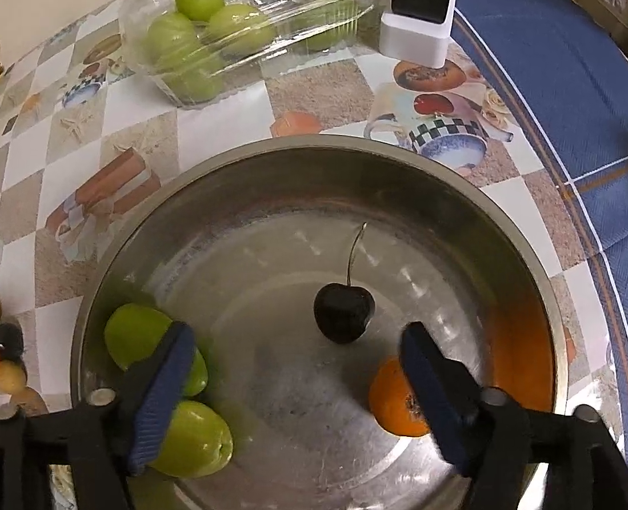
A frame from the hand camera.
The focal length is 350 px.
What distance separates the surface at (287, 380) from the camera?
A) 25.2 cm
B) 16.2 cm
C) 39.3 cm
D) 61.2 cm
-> B
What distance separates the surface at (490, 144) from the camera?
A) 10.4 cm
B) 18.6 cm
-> B
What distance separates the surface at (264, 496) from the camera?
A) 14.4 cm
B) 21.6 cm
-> A
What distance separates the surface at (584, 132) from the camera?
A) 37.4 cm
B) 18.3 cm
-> B
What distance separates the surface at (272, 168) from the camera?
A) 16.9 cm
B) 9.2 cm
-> A
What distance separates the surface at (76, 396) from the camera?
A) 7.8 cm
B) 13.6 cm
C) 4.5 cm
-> B
